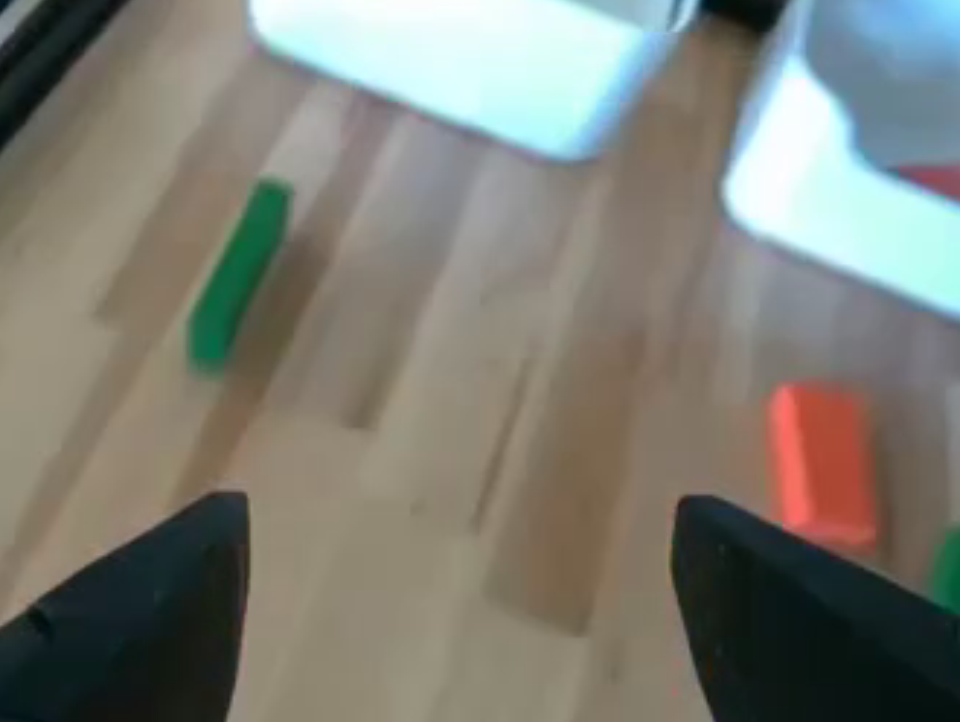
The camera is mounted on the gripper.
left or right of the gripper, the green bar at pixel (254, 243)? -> Left.
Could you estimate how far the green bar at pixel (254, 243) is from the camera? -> 35.5 centimeters.
